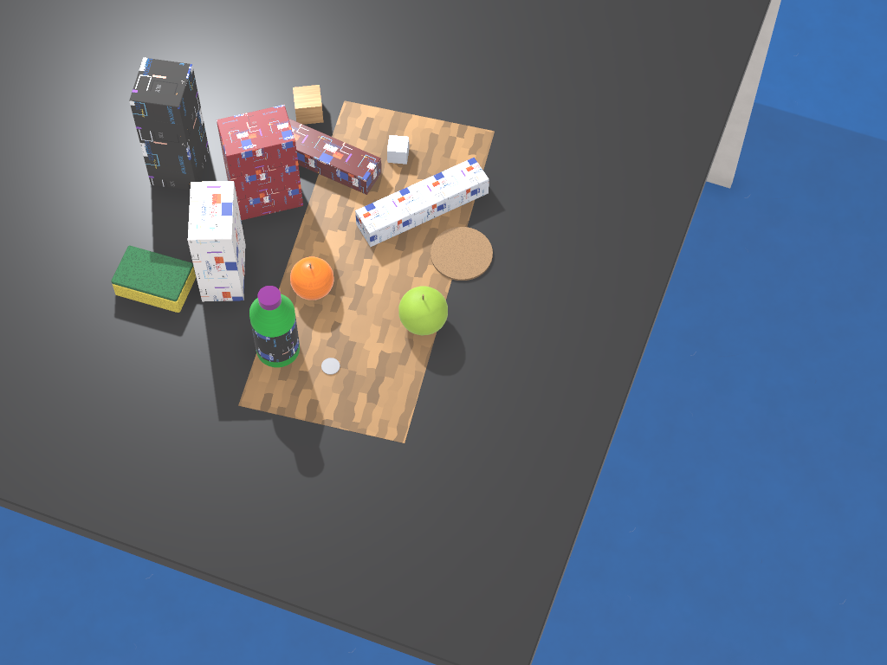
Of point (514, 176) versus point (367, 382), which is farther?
point (514, 176)

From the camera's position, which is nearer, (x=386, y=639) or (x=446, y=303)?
(x=386, y=639)

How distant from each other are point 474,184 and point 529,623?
64.8cm

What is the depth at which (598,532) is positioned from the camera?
9.329 ft

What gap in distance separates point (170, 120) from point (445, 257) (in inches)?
16.77

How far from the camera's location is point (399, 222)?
2380 mm

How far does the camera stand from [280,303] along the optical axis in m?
2.20

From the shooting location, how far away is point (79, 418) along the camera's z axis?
2.26 metres

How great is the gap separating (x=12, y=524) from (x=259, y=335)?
846mm

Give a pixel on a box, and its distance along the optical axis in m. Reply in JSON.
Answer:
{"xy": [422, 202], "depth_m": 2.389}

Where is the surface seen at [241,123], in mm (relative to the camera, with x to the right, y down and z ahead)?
(-277, -286, 2306)

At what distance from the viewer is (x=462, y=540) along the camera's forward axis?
2174 mm

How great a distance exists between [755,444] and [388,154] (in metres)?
0.91

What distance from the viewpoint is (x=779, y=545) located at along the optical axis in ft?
9.29

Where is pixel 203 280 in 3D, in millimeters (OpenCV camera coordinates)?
(-327, -71, 2300)

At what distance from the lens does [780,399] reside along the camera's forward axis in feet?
9.74

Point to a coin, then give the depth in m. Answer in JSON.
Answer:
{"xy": [330, 365], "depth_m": 2.297}

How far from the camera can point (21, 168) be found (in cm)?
246.1
